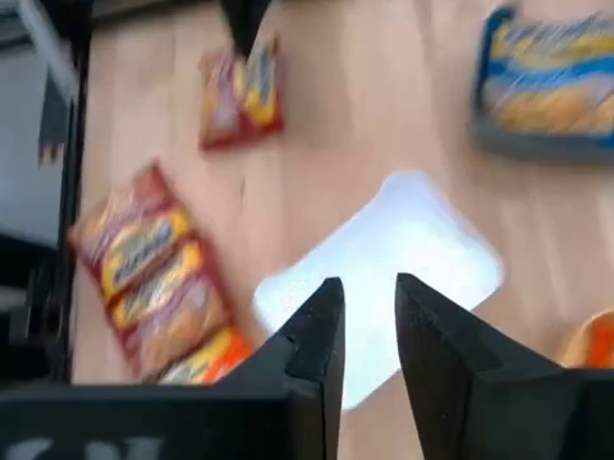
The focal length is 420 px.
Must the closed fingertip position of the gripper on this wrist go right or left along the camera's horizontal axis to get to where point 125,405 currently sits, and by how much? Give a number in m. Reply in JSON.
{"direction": "left", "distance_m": 0.031}

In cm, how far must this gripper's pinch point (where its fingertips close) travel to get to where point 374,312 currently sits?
31.9

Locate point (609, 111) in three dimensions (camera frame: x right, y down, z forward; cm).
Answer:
(25.8, -10.1, 33.7)

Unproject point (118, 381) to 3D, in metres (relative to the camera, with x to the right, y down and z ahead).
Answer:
(-0.223, 0.180, 0.498)

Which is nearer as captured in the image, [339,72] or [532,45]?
[532,45]

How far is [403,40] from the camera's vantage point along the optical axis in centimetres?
51.9

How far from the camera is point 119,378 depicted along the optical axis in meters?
0.499

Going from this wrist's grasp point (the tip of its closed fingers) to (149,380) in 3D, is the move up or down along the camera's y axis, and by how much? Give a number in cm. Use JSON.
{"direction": "down", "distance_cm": 14.1}

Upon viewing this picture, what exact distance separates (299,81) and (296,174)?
0.131 m

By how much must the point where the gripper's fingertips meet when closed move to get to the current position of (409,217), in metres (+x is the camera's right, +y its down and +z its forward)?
(0.097, -0.032, 0.338)

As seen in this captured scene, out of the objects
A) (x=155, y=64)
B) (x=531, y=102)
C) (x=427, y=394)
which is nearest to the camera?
(x=427, y=394)

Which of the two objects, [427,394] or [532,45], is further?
[532,45]

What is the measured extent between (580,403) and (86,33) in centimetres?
79.5

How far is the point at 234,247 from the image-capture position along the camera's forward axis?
50.6cm

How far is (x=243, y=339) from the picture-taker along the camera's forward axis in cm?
45.8

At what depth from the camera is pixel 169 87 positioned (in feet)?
1.954

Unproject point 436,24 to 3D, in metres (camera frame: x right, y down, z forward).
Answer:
(0.164, -0.260, 0.514)

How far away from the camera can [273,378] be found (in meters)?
0.058

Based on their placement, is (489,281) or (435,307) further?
(489,281)

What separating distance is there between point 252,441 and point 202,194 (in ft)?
1.704

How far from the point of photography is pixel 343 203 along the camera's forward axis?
485 millimetres

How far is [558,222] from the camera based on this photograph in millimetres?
419

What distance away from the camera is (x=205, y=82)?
1.759 ft

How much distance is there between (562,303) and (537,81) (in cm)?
21.7

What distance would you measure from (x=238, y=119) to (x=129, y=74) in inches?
9.26

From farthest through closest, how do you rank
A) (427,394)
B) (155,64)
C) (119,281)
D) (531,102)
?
(155,64) > (119,281) > (531,102) > (427,394)

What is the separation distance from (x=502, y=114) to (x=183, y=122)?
0.403 m
